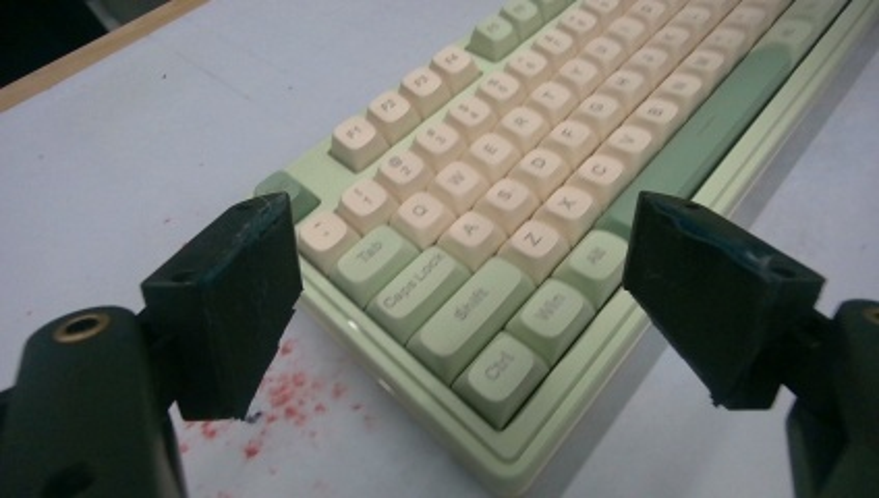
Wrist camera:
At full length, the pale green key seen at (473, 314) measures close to 3.9cm.
